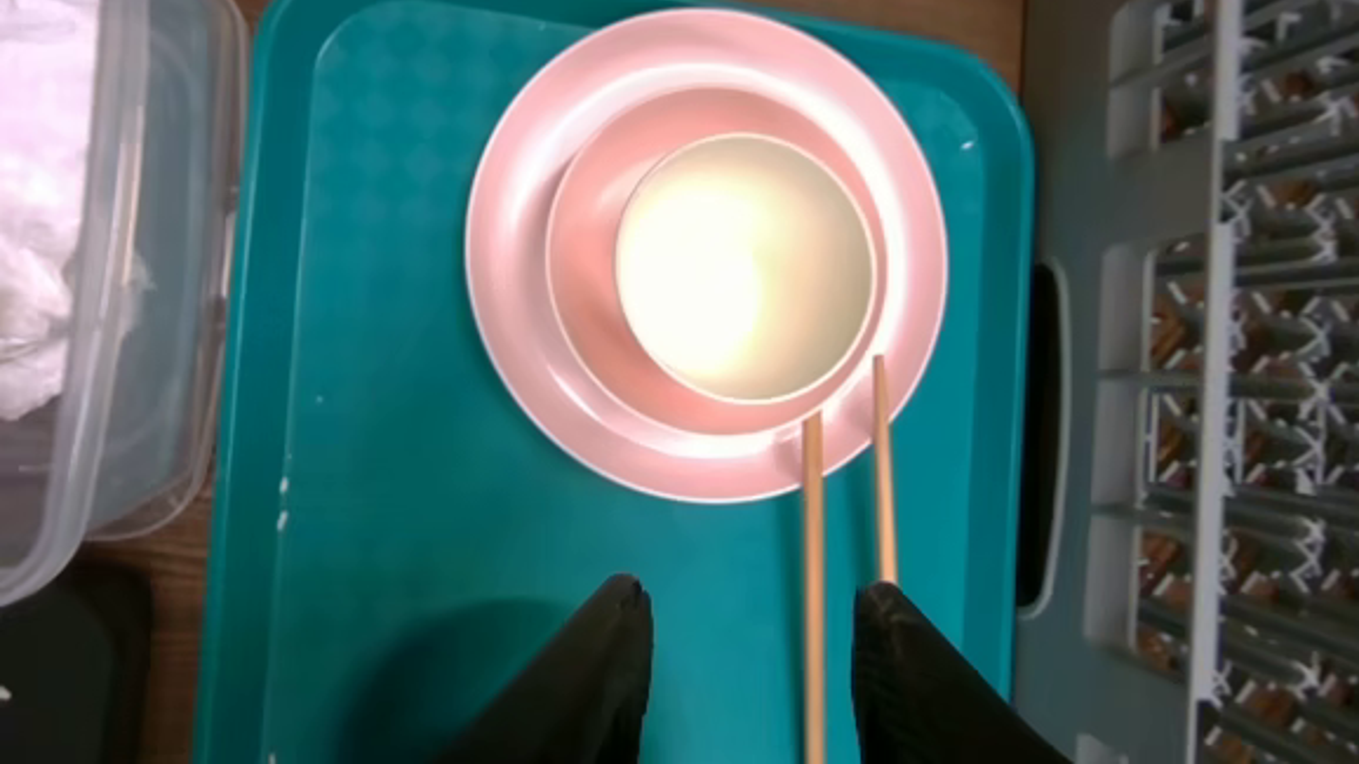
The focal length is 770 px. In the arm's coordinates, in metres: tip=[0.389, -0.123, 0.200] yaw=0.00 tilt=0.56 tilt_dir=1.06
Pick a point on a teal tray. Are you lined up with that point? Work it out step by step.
Teal tray: at (353, 389)
Where the gripper would land: (597, 450)
Gap right in the image ~ -0.084 m
Gap up in the image ~ 0.021 m
Image right, in the arm's axes = (cos(yaw), sin(yaw)) = (cos(0.00), sin(0.00)) = (1.000, 0.000)
Image up, in the arm's axes = (-sin(yaw), cos(yaw)) = (0.000, 1.000)
Move = gap right * image right + gap up * image up = -0.084 * (1.000, 0.000) + 0.021 * (0.000, 1.000) = (-0.084, 0.021) m
Target = tip + move = (0.389, -0.123) + (-0.084, 0.021) = (0.305, -0.102) m
Length of the move = sqrt((-0.084)**2 + 0.021**2) = 0.087 m
Lined up (within 0.02 m)? 0.087 >= 0.02, so no
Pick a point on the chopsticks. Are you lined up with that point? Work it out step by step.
Chopsticks: at (809, 577)
Where the gripper would land: (597, 450)
Gap right in the image ~ 0.080 m
Gap up in the image ~ -0.050 m
Image right, in the arm's axes = (cos(yaw), sin(yaw)) = (cos(0.00), sin(0.00)) = (1.000, 0.000)
Image up, in the arm's axes = (-sin(yaw), cos(yaw)) = (0.000, 1.000)
Move = gap right * image right + gap up * image up = 0.080 * (1.000, 0.000) + (-0.050) * (0.000, 1.000) = (0.080, -0.050) m
Target = tip + move = (0.389, -0.123) + (0.080, -0.050) = (0.469, -0.173) m
Length of the move = sqrt(0.080**2 + (-0.050)**2) = 0.094 m
Lined up (within 0.02 m)? 0.094 >= 0.02, so no
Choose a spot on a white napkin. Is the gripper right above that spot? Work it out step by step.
White napkin: at (36, 271)
Where the gripper would land: (597, 450)
Gap right in the image ~ -0.165 m
Gap up in the image ~ 0.057 m
Image right, in the arm's axes = (cos(yaw), sin(yaw)) = (cos(0.00), sin(0.00)) = (1.000, 0.000)
Image up, in the arm's axes = (-sin(yaw), cos(yaw)) = (0.000, 1.000)
Move = gap right * image right + gap up * image up = -0.165 * (1.000, 0.000) + 0.057 * (0.000, 1.000) = (-0.165, 0.057) m
Target = tip + move = (0.389, -0.123) + (-0.165, 0.057) = (0.224, -0.066) m
Length of the move = sqrt((-0.165)**2 + 0.057**2) = 0.175 m
Lined up (within 0.02 m)? 0.175 >= 0.02, so no
